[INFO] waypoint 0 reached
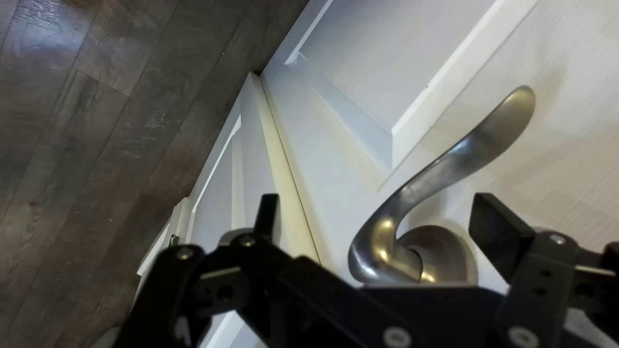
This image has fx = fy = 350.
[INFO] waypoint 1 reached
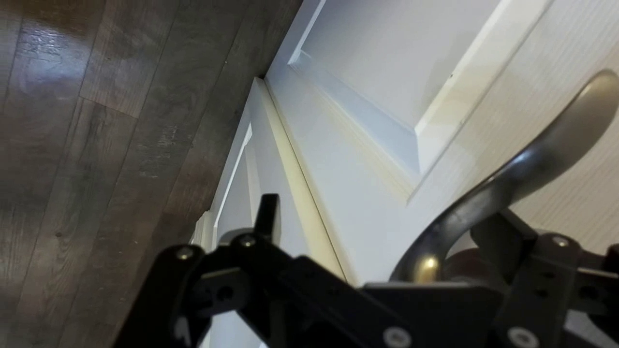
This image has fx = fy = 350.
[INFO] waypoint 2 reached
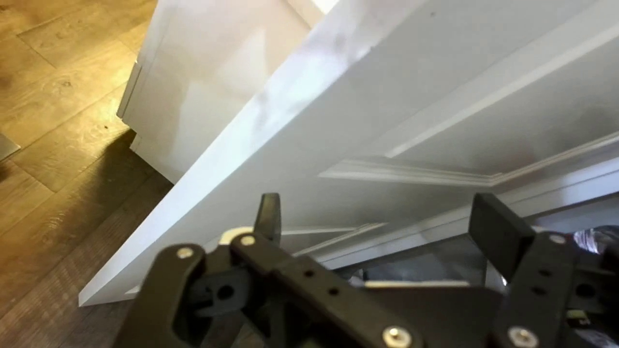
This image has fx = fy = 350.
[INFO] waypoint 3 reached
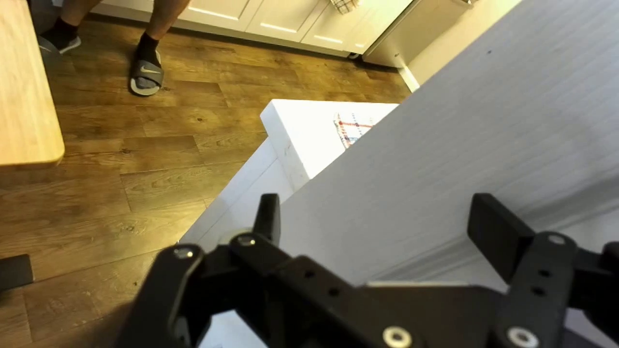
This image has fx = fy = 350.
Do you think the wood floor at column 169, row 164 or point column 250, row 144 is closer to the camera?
The wood floor at column 169, row 164.
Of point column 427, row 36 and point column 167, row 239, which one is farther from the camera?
Point column 427, row 36.
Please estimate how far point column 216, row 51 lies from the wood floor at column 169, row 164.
Approximately 81.0cm.
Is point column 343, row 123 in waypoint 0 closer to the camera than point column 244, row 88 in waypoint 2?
Yes.
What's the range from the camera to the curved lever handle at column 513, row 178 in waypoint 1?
Approximately 13.5cm.
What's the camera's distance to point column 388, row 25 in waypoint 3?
Approximately 255.8cm.
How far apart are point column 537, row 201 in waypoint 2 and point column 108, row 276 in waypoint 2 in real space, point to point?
Approximately 73.2cm.
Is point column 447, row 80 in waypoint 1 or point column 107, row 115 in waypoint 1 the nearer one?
Point column 447, row 80 in waypoint 1.
